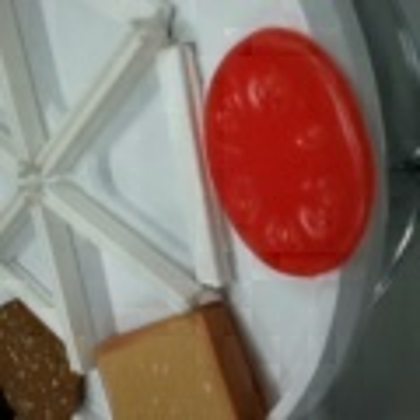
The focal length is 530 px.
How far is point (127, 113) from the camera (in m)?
0.194
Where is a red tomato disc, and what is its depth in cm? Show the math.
Pixel: (292, 159)
Endpoints: (250, 37), (327, 267)
Size in pixels = sqrt((327 - 250)^2 + (267 - 37)^2) = 243 px
Physical size ≈ 6.5 cm
Depth = focal length * physical size / size in pixels = 530 * 6.5 / 243 = 14.2 cm
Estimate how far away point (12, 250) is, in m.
0.279
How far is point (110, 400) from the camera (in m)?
0.236
